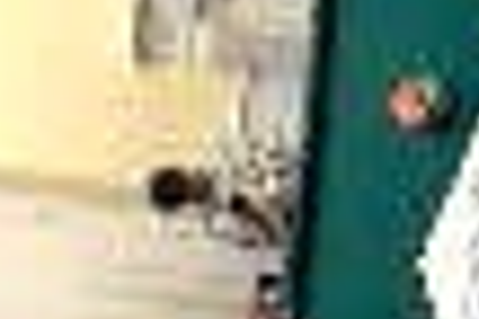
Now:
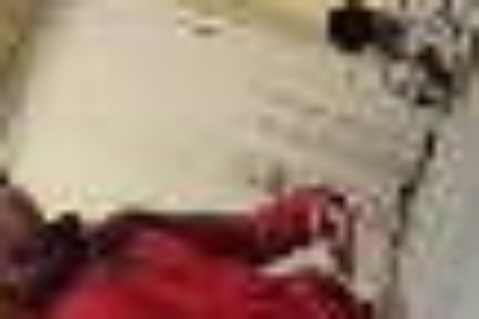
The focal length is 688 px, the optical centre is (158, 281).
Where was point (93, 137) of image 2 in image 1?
out of view
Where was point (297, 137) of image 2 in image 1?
[137, 299]
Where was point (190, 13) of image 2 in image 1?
[23, 200]
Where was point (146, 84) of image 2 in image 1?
out of view
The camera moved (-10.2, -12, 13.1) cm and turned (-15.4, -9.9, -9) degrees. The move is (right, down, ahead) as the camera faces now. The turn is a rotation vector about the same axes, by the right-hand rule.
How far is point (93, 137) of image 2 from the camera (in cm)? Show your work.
Match in image 1: out of view, so can't triangulate
Depth by eye: about 325.7 cm
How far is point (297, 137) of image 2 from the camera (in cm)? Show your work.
Match in image 1: (137, 299)
Lens distortion: small
With the camera's turn undone = (137, 299) rotated by (15.4, 9.9, 9) degrees = (270, 116)
Disparity in x = 270 - 297 = -27 px
Pixels from centre = 270 - 158 = 112 px
Depth = (focal length * move right - pixels from centre * move ahead) / disparity = (688 * (-10.2) - 112 * 13.1) / (-27) = (-7017.6 - 1467.2) / (-27) = -8484.8 / (-27) = 314.3 cm
